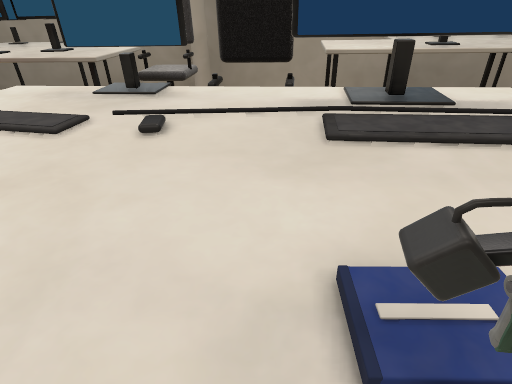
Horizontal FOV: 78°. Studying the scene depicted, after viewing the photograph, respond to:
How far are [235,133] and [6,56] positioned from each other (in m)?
2.418

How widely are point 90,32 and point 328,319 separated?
1.337 meters

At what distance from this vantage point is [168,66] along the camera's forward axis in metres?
3.173

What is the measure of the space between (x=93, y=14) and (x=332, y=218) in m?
1.206

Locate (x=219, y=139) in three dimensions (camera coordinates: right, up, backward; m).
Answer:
(-0.090, 0.130, -0.788)

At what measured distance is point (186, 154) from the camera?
2.334 feet

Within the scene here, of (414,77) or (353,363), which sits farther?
(414,77)

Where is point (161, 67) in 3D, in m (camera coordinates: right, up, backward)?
(-0.927, 1.221, -3.128)

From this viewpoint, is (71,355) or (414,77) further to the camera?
(414,77)

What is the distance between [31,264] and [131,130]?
0.522m

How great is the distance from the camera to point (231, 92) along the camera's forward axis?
4.011 ft

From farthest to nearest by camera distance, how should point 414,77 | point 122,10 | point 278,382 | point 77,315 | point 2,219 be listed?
point 414,77 → point 122,10 → point 2,219 → point 77,315 → point 278,382

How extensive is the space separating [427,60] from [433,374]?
470.2 cm

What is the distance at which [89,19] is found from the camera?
1.180 m

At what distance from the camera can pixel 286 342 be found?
308 millimetres

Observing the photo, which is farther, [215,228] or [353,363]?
[215,228]

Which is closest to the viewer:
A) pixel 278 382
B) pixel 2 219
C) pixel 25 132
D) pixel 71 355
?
pixel 278 382

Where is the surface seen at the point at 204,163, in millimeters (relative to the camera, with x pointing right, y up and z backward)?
(-108, 60, -668)

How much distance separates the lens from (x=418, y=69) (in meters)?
4.139

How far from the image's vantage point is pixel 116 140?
0.798 meters

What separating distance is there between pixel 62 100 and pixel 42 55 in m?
1.532

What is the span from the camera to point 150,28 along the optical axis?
46.04 inches

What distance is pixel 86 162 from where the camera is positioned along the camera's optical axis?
68.6 centimetres
